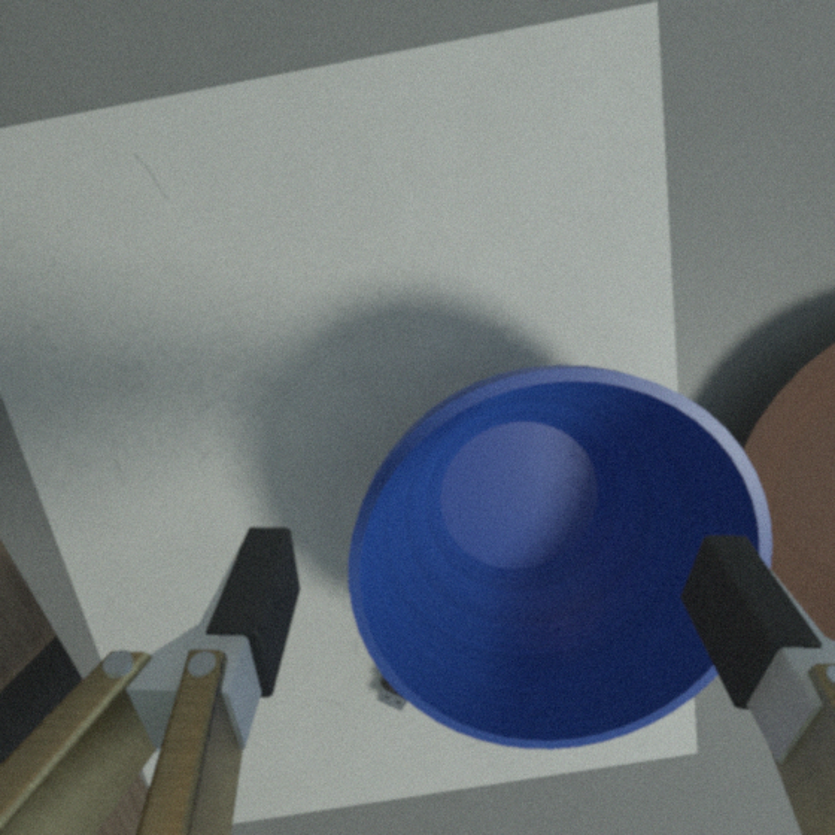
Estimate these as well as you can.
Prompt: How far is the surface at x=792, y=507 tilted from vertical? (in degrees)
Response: about 90°

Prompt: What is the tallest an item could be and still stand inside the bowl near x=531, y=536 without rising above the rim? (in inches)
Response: about 2.6 inches

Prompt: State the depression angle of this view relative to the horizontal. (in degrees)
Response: about 76°

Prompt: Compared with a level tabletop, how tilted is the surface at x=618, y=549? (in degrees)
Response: about 53°

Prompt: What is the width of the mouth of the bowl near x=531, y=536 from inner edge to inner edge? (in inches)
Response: about 5.2 inches

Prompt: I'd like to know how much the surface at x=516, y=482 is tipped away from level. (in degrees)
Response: about 0°

